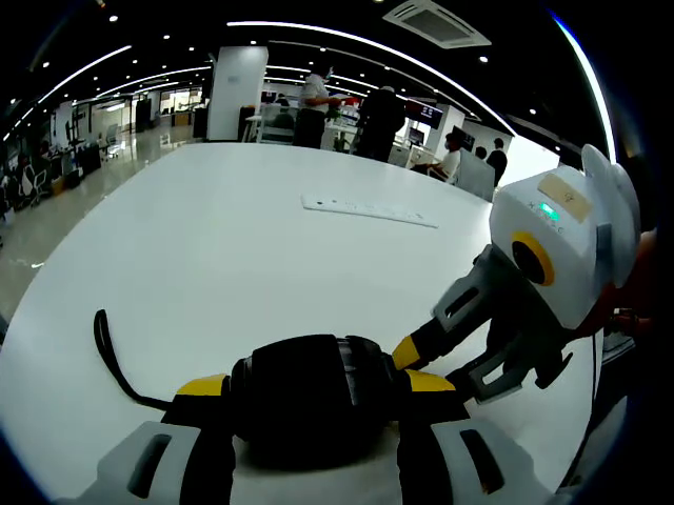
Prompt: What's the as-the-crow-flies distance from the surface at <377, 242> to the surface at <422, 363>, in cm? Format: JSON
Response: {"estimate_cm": 19.7}

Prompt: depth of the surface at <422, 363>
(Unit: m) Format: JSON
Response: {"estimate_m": 0.142}

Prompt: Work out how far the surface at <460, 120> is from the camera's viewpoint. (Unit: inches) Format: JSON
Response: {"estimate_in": 171.4}

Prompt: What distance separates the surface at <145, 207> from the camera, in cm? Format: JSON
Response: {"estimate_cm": 27.2}

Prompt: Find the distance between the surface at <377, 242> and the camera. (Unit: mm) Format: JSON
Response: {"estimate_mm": 308}

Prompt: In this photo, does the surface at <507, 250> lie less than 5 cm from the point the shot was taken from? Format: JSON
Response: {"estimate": false}

